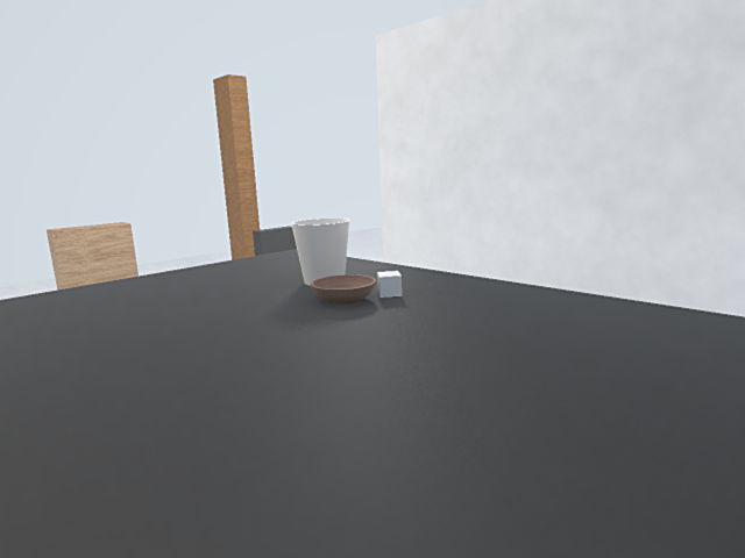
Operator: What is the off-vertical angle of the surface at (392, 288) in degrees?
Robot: 0
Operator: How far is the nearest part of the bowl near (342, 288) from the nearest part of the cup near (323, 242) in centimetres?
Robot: 4.4
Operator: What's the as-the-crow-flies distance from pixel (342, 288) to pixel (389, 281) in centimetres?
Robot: 7.0
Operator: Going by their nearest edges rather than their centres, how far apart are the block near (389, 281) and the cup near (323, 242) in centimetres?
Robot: 8.2
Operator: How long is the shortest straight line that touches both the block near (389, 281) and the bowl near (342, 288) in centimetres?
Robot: 0.5
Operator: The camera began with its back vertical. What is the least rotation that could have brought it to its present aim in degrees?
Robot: 13
